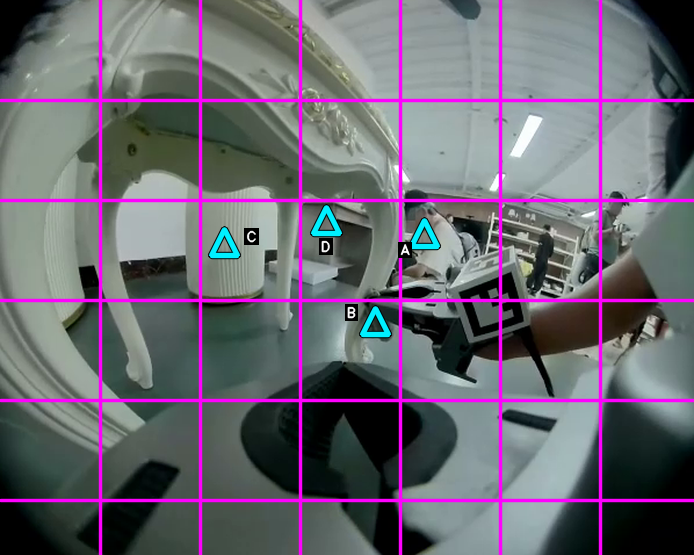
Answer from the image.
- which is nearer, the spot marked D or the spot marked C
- Checking the spot marked D against the spot marked C, the one with less depth is the spot marked C.
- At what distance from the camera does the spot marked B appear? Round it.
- The z-distance from the camera to the spot marked B is 26 centimeters.
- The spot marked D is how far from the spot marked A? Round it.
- The estimated distance from the spot marked D to the spot marked A is 64 centimeters.
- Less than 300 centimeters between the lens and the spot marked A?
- yes
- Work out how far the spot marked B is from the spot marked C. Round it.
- Measured point to point, the spot marked B and the spot marked C are 48 centimeters apart.
